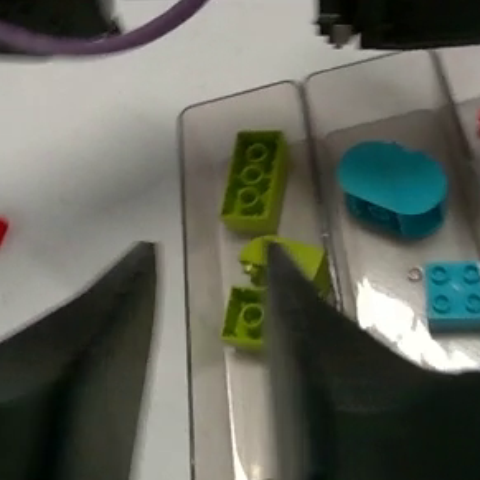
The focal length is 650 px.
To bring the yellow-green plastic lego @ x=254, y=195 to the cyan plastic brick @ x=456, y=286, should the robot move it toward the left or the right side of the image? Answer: right
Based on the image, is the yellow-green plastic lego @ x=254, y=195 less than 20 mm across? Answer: No
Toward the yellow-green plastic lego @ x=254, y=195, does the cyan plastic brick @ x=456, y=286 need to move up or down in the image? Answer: up
